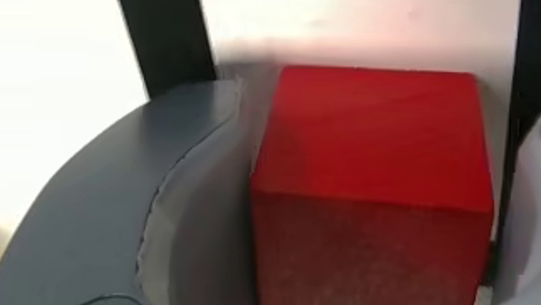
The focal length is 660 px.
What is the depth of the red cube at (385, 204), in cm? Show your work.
Physical size ≈ 3.9 cm
Opposite edges: (252, 204), (493, 204)
Size in pixels = 493 - 252 = 241 px
Depth = focal length * physical size / size in pixels = 660 * 3.9 / 241 = 10.7 cm
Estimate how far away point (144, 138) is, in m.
0.10
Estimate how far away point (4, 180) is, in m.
0.18
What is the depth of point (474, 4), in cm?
12.2
